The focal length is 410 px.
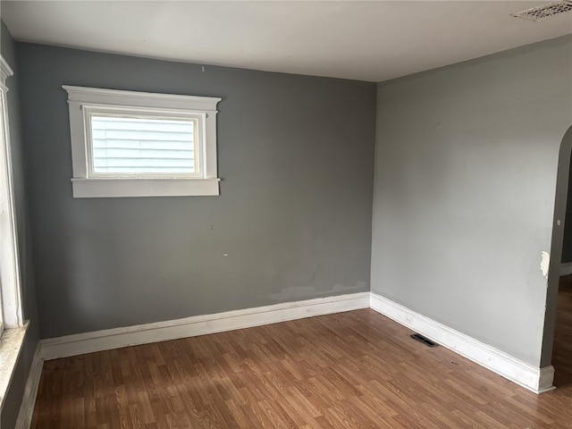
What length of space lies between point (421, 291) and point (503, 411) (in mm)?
1295

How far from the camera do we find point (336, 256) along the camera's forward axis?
4184mm

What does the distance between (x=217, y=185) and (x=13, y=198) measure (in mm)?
1548

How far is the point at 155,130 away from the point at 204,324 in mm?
1727

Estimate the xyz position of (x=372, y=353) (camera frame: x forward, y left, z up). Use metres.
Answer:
(3.36, -0.70, -1.14)

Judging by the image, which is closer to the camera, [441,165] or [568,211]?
[441,165]

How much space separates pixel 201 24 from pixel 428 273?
2.72m

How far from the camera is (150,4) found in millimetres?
2133

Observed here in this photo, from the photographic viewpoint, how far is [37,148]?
298 cm

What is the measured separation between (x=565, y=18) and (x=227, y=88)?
240cm

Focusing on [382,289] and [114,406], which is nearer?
[114,406]

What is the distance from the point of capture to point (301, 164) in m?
3.90

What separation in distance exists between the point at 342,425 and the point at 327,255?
6.23 feet

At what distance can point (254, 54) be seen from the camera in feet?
10.2

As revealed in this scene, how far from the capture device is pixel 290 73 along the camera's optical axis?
12.3 feet

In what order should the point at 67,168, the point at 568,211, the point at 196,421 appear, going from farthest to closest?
the point at 568,211
the point at 67,168
the point at 196,421

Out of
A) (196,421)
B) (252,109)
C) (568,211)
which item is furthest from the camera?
(568,211)

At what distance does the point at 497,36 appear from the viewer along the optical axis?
2.58 metres

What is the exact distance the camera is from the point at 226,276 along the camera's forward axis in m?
3.71

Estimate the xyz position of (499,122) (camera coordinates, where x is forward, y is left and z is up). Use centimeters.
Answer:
(298, -155, 66)

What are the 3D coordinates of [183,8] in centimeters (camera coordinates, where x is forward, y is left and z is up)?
(219, 54, 109)

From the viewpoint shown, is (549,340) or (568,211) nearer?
(549,340)

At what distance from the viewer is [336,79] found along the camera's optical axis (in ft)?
12.9
